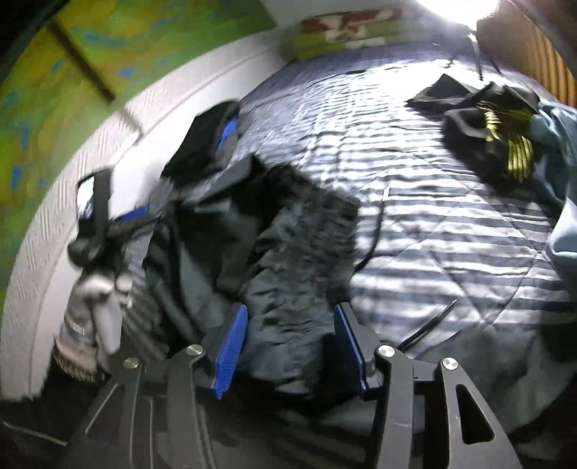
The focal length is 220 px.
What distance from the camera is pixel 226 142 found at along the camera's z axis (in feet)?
1.650

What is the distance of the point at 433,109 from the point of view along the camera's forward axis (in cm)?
25.3

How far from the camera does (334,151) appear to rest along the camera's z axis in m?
0.324

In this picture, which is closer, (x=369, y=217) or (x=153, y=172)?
(x=369, y=217)

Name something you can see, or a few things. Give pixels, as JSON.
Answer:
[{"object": "trousers", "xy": [288, 252]}]

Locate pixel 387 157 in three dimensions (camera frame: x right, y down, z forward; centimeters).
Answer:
(13.4, -12.5, 26.5)

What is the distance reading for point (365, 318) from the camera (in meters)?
0.184

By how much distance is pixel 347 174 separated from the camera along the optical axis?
28.4 centimetres

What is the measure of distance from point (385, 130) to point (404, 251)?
22.2cm

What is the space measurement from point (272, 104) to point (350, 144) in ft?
1.594

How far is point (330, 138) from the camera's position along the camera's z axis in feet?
1.147

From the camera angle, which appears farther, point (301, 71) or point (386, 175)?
point (301, 71)

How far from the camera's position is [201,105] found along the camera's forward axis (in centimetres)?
82.7

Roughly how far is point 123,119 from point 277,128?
2.134 ft

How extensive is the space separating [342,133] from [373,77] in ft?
1.073

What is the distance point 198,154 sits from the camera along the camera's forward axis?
1.506 ft

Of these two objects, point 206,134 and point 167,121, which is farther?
point 167,121

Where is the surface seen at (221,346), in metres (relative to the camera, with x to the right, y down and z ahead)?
(-0.027, 0.039, 0.079)
